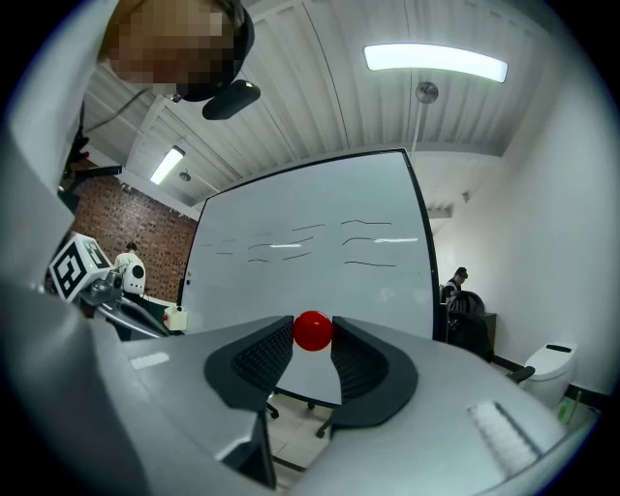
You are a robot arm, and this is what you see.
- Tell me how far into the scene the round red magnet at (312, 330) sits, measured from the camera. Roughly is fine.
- 99 mm
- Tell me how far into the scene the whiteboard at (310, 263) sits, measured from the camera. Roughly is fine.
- 419 mm
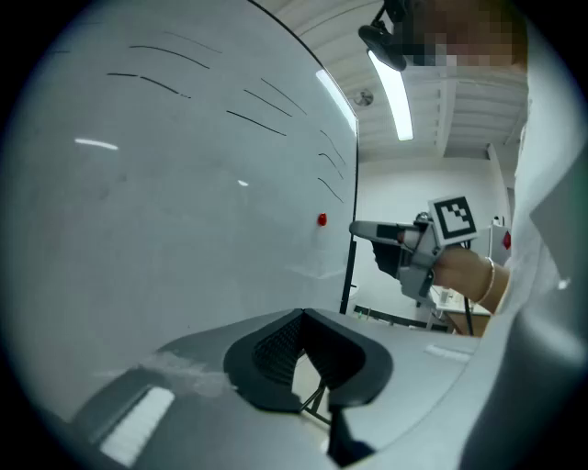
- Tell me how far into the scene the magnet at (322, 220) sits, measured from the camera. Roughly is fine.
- 271 mm
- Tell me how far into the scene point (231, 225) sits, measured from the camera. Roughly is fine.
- 135 mm
